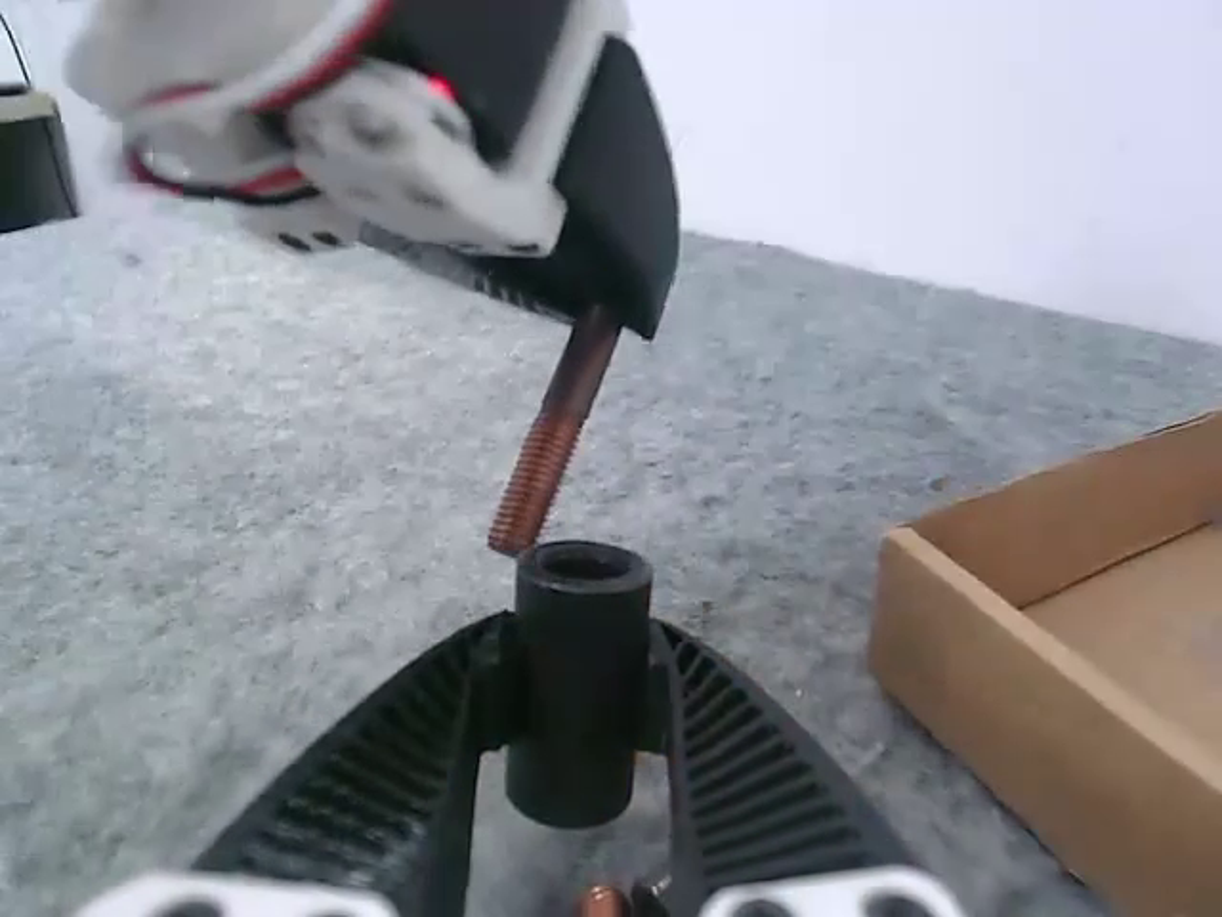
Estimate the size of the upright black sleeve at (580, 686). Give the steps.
Physical span ≈ 4.0 cm
Endpoints: (574, 828), (587, 542)
Span in pixels = √((587 − 574)² + (828 − 542)²) = 286 px
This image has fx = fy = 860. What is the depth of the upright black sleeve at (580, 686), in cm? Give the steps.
Distance = focal length × physical span ÷ span in pixels = 860 × 4.0 ÷ 286 = 12.0 cm
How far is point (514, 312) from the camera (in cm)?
39.3
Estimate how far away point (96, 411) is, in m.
0.312
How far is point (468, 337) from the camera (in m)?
0.369
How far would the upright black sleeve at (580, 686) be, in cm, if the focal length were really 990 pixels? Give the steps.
Distance = focal length × physical span ÷ span in pixels = 990 × 4.0 ÷ 286 = 13.8 cm
